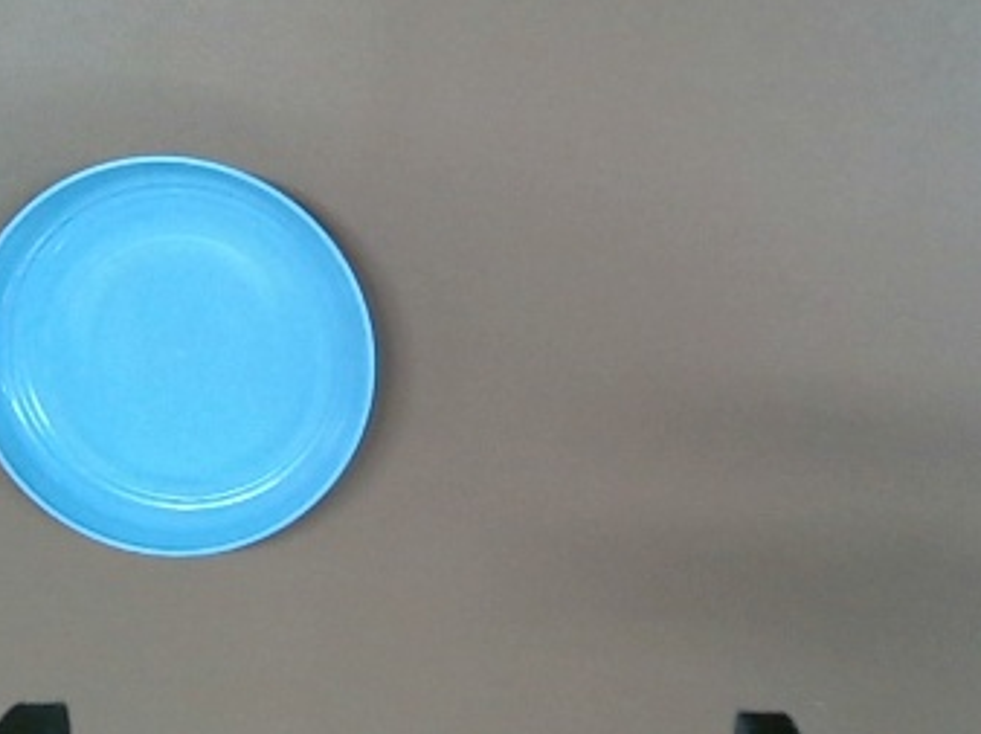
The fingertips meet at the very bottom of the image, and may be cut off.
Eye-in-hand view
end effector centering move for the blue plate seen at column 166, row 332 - 6 in to the left; 0 in up
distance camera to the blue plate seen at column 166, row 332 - 22 in
